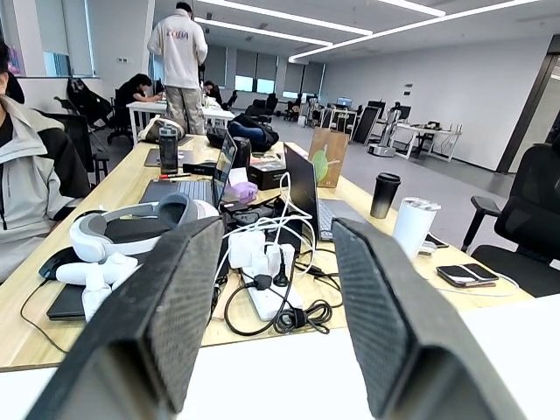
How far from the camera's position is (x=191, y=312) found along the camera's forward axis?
0.232ft

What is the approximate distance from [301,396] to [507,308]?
54.8 centimetres

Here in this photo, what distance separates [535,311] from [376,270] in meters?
0.819

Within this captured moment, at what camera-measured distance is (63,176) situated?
0.880m

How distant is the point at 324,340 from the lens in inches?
18.72

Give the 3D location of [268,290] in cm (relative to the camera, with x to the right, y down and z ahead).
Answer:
(-2.2, 15.0, 54.7)

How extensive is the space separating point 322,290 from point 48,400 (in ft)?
1.949

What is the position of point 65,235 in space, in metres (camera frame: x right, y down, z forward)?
(-0.581, 0.051, 0.723)

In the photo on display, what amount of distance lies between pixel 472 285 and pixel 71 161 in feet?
4.161

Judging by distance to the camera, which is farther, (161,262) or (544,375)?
(544,375)

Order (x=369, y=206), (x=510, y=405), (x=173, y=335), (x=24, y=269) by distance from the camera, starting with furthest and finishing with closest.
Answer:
(x=369, y=206), (x=24, y=269), (x=173, y=335), (x=510, y=405)

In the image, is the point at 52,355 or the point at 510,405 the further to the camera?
the point at 52,355

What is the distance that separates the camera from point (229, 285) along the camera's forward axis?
577 millimetres

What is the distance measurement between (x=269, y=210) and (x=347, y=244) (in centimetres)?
80.6

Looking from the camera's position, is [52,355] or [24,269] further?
[24,269]

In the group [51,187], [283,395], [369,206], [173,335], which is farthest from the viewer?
[369,206]

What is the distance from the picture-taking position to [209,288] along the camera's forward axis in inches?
3.41

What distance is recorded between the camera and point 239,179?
989 millimetres

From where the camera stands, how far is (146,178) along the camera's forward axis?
45.31 inches

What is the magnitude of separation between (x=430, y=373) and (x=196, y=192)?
1076 mm

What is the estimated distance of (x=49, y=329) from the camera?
43.8 centimetres

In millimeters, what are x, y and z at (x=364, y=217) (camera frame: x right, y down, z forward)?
(329, 0, 1018)

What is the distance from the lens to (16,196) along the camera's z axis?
29.82 inches
